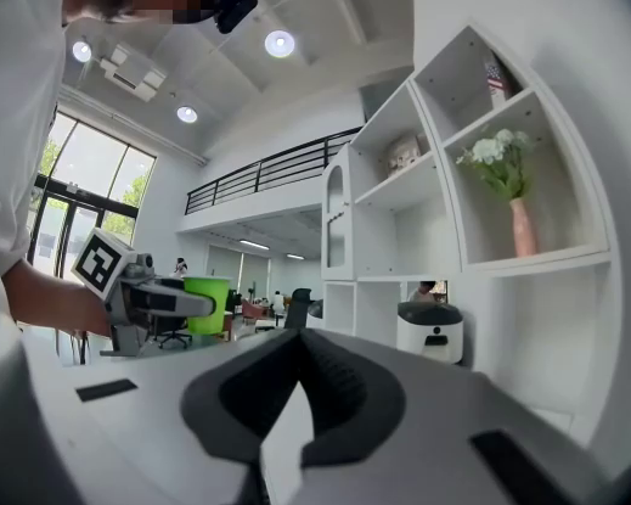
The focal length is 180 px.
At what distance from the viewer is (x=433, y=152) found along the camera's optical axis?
0.40 meters

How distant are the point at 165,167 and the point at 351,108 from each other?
530.4 centimetres

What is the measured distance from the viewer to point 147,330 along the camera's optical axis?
7.01 inches

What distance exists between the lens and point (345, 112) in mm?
2650

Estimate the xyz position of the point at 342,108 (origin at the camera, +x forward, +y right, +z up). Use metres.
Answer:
(2.685, 0.520, 2.524)

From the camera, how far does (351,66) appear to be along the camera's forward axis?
105.61 inches

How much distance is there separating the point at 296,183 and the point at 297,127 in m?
1.35

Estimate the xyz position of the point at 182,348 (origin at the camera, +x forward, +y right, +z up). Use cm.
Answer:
(239.8, -209.0, -161.2)

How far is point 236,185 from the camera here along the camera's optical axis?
3.67 metres

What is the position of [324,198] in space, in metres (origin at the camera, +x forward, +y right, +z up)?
(1.027, 0.051, 0.308)

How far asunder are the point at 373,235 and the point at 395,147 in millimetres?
416

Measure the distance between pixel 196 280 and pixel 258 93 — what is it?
534.0 centimetres

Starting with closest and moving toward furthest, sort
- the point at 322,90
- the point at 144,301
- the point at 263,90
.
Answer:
the point at 144,301 → the point at 322,90 → the point at 263,90

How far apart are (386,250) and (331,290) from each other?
353mm

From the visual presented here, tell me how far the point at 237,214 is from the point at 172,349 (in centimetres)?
265.5

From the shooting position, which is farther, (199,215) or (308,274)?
(308,274)

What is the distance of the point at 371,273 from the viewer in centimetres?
74.1

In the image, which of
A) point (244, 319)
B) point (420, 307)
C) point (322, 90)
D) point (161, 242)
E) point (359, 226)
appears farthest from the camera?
point (244, 319)

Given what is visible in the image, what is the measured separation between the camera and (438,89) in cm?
42.4

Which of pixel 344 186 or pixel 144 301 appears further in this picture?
pixel 344 186

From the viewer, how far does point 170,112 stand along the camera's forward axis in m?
3.58

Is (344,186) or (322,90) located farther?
(322,90)

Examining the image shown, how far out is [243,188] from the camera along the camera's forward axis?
3572 mm
